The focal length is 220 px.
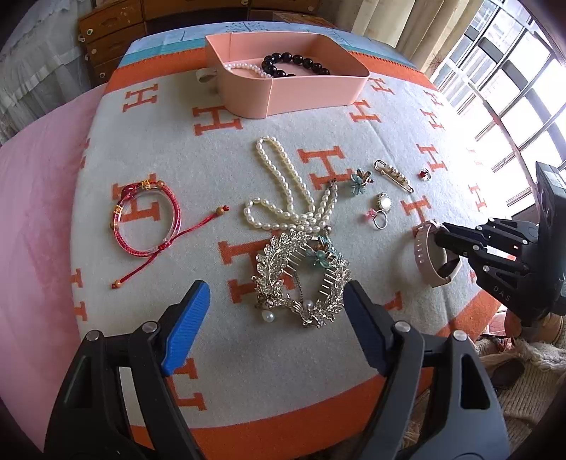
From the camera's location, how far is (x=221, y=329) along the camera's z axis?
5.28 inches

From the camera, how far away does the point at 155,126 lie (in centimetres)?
18.2

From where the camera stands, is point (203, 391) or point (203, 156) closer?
point (203, 391)

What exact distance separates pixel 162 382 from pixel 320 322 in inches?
4.86

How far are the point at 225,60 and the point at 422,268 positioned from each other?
33.6 centimetres

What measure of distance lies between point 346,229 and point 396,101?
253 mm

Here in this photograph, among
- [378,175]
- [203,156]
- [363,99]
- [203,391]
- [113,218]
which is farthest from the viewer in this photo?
[363,99]

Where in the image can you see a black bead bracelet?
(294, 64)

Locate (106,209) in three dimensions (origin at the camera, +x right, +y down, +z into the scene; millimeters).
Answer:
(-150, -11, 147)

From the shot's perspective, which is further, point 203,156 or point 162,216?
point 203,156

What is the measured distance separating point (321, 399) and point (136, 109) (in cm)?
33.9

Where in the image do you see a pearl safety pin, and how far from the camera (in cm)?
(393, 173), 20.3 cm

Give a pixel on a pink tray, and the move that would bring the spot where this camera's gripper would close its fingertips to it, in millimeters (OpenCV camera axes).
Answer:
[311,96], offset (36, -167, 69)

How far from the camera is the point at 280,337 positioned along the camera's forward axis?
0.138 m

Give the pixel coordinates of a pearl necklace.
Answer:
(283, 180)

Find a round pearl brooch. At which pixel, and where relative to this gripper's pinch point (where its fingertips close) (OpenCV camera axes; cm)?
(384, 202), offset (10.0, -5.2, 5.5)

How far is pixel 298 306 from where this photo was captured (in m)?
0.146

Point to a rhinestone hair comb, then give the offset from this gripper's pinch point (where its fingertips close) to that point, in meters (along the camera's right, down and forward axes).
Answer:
(301, 269), offset (0.018, 0.000, 0.026)

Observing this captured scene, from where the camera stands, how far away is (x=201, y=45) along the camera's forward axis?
252mm

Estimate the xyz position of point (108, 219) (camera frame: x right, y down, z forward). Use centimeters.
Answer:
(-14.3, -0.2, 14.4)

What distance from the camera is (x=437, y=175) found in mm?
223

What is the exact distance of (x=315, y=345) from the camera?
139 millimetres

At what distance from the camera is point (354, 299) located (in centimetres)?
9.5
